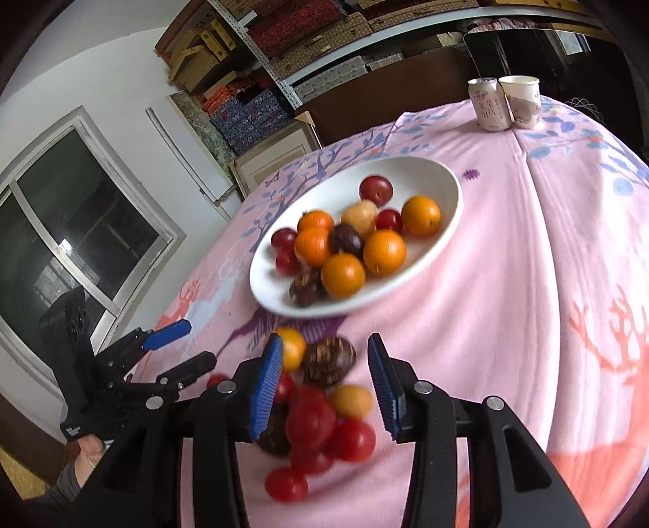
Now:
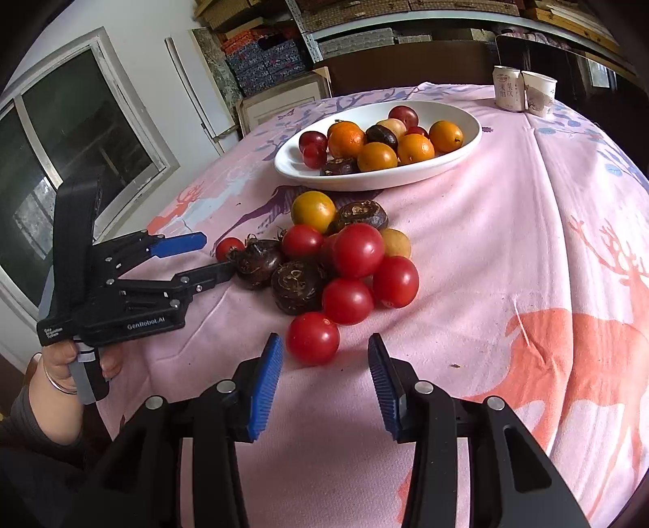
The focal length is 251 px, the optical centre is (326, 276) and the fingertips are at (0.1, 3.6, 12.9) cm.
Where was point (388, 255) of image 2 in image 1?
[344, 417]
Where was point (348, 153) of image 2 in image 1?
[315, 265]
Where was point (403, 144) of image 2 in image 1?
[369, 249]
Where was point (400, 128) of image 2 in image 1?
[369, 217]
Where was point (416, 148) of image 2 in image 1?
[382, 253]
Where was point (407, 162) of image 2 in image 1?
[373, 275]
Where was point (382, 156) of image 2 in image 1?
[345, 275]
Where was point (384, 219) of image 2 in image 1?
[350, 358]
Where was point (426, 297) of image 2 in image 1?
[386, 449]
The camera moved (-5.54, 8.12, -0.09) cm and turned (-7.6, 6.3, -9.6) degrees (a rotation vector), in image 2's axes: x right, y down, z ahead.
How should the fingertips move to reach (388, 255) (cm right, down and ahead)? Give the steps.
Same point in image 1: (344, 417)
Lens distortion: too large to triangulate
Estimated depth ≈ 15.0 cm
Right of the camera = (x - centre x) × depth / focal length = (388 - 326) × 15.0 / 251 = 3.7 cm
Down from the camera = (y - centre y) × depth / focal length = (255 - 276) × 15.0 / 251 = -1.3 cm
From the fingertips = (right, down, depth) - fingertips = (3.7, -1.3, 15.0) - (0.1, 3.6, 12.9) = (3.6, -4.9, 2.1) cm
If I closed now, would that point be between the fingertips? no
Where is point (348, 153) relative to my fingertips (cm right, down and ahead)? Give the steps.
Same point in image 1: (315, 265)
Lens distortion: too large to triangulate
Estimated depth ≈ 23.6 cm
Right of the camera ≈ 2.3 cm
Down from the camera ≈ -12.7 cm
From the fingertips = (right, down, depth) - fingertips = (2.3, -12.7, 23.6) - (0.1, 3.6, 12.9) = (2.2, -16.3, 10.7) cm
If I closed now, would that point be between the fingertips? no
